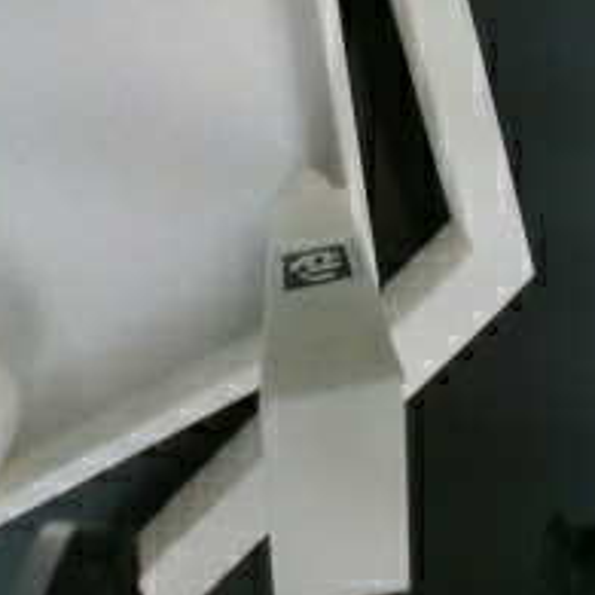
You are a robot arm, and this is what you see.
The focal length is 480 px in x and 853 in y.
Operator: Point (297, 425) is how far from the camera?
Robot: 0.098 m.
Operator: Based on this photo, what's the distance between point (187, 44) and the leg at (334, 398)?
Robot: 0.144 m.
Operator: Depth of the leg at (334, 398) from the viewer?
Robot: 0.097 m.
Operator: Which is closer to where the photo was taken from, point (535, 468) or point (254, 468)?
Robot: Point (254, 468).
Operator: Distance, point (297, 425) to point (321, 218)?
Robot: 0.087 m.
Operator: How far is point (22, 151) to point (279, 80)?
Robot: 0.114 m.
Operator: Point (254, 468) to point (535, 468), how far?
Robot: 0.152 m.
